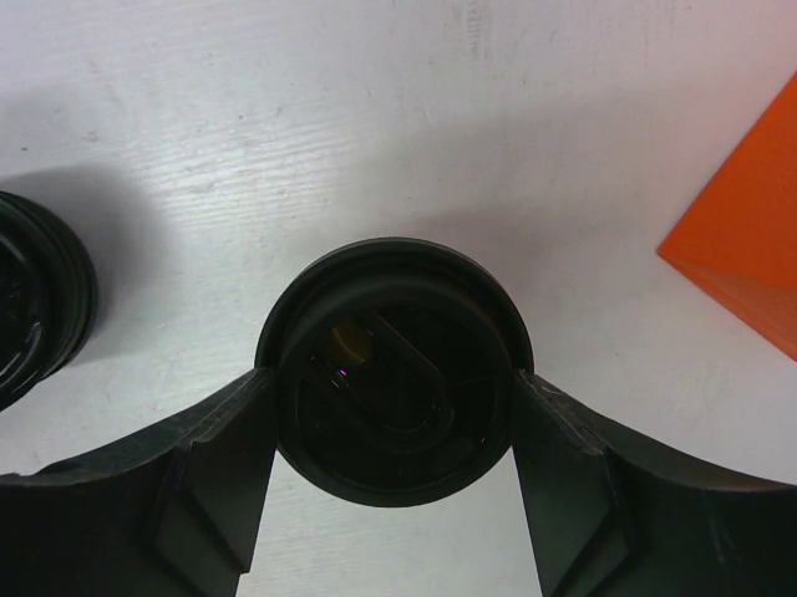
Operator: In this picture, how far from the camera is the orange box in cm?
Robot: 20.6
